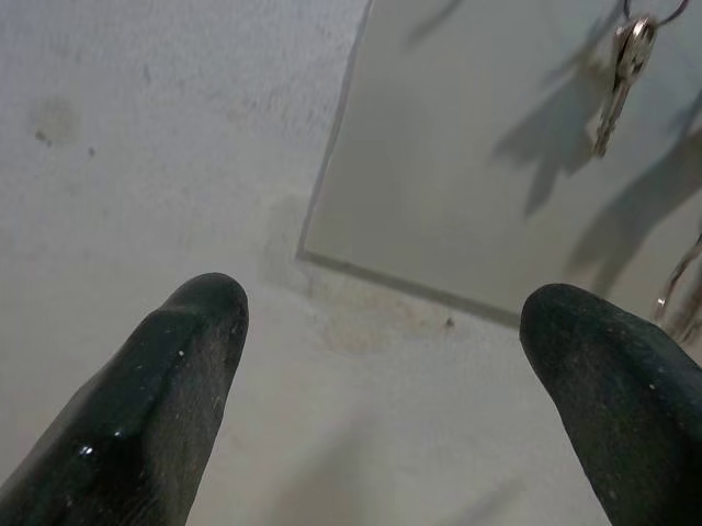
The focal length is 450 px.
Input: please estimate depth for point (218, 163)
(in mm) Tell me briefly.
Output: Point (218, 163) lies at roughly 222 mm from the camera.
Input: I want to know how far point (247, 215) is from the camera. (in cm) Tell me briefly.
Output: The distance between the lens and point (247, 215) is 23.0 cm.
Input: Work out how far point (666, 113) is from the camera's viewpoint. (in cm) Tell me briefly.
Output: The range from the camera to point (666, 113) is 19.6 cm.
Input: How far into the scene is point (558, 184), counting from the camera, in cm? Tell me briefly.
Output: Point (558, 184) lies at roughly 21.1 cm from the camera.
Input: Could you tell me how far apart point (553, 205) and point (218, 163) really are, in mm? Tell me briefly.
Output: The direct distance between point (553, 205) and point (218, 163) works out to 165 mm.
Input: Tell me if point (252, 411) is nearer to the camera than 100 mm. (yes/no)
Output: No.
